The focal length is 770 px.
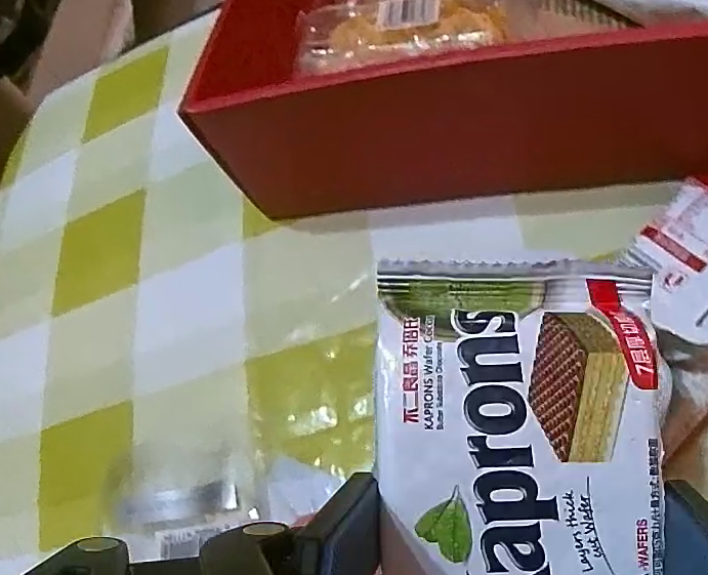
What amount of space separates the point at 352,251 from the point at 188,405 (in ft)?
0.279

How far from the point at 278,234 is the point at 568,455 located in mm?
192

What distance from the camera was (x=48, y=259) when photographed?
36.6 centimetres

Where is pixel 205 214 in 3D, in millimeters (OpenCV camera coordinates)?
(-66, -32, 331)

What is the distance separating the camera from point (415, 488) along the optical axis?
5.55 inches

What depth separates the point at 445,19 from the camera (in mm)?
288

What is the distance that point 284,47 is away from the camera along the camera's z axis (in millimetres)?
315

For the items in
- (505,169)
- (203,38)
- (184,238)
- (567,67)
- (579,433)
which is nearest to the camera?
(579,433)

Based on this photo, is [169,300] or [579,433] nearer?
[579,433]

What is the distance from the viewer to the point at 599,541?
13.1 cm

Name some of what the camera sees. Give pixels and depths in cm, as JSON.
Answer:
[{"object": "red box", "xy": [599, 119], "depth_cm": 22.9}, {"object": "checked tabletop", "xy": [47, 241], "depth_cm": 37.3}]

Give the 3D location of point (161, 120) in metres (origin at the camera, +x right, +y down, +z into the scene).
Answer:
(-0.102, -0.085, 0.381)

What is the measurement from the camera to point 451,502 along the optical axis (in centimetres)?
13.9

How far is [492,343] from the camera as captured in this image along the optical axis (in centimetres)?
14.6

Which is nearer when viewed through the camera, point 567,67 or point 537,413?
point 537,413

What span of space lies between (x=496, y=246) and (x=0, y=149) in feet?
1.618

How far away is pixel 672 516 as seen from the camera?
12.4cm

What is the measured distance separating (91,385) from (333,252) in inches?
4.68
